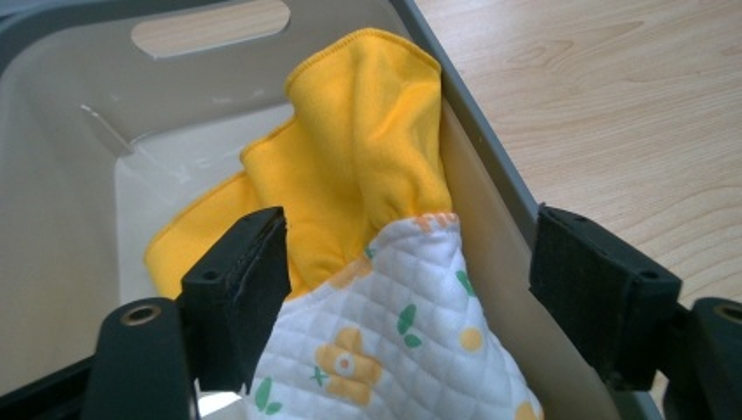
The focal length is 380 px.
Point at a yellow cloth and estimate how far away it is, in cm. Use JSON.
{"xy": [347, 167], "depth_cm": 14.5}
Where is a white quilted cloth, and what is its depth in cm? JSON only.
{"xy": [385, 350], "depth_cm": 13.9}
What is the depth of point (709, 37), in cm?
30.8
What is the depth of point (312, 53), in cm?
23.4
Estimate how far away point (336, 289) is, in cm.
16.1
